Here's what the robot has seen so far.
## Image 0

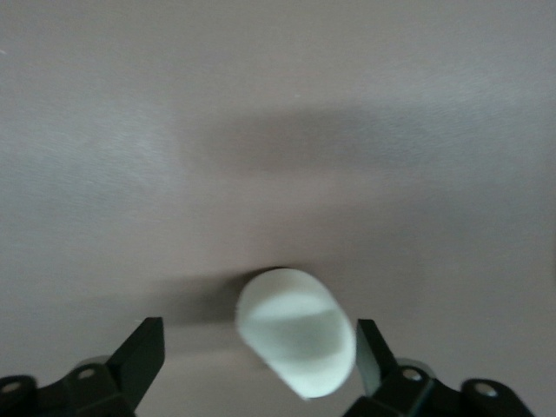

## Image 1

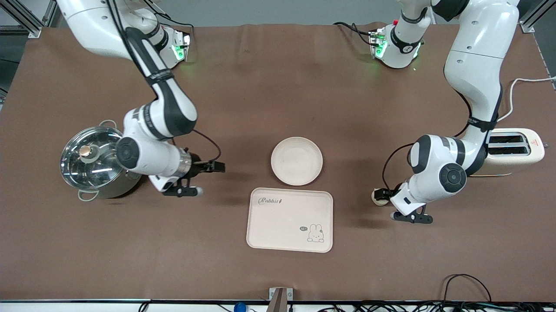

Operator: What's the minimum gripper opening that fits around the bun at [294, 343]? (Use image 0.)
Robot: around 0.04 m
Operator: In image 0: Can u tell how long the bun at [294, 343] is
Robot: around 0.07 m
